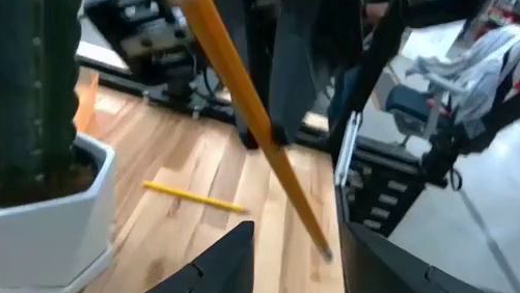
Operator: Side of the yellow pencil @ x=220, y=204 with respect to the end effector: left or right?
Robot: left
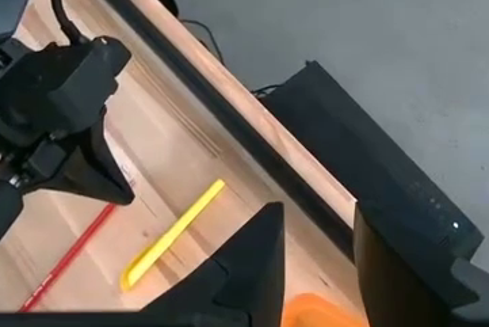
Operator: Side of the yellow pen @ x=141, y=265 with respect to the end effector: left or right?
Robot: left
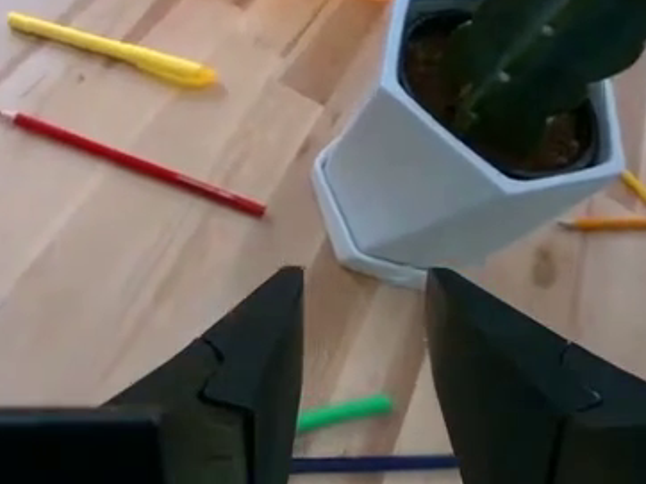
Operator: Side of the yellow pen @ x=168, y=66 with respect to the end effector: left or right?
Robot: left
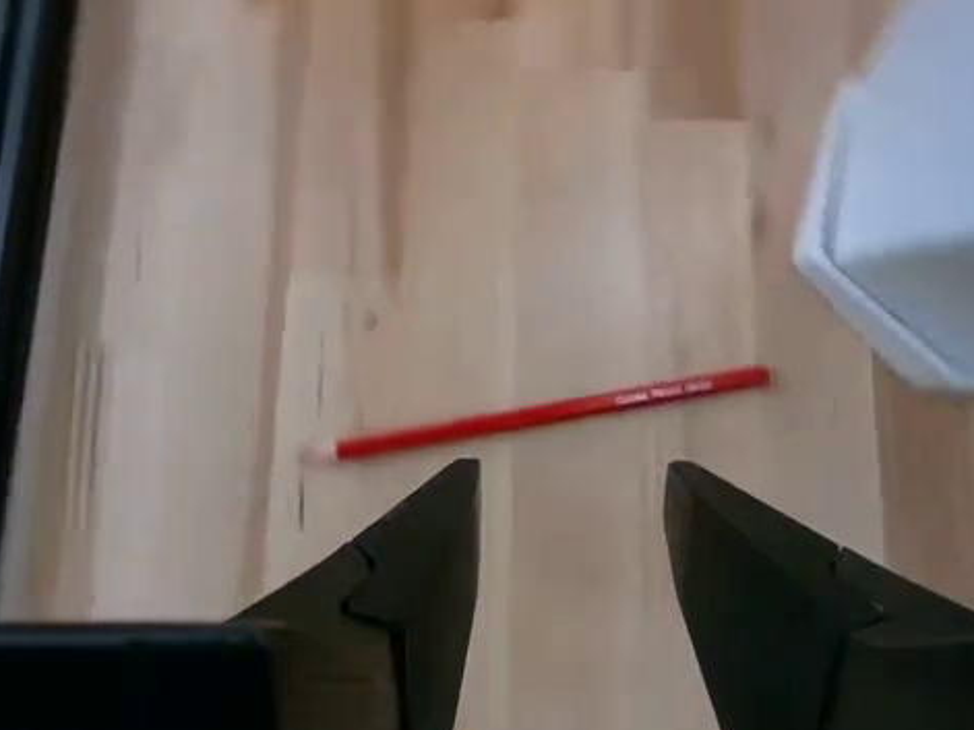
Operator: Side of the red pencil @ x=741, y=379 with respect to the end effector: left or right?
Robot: right
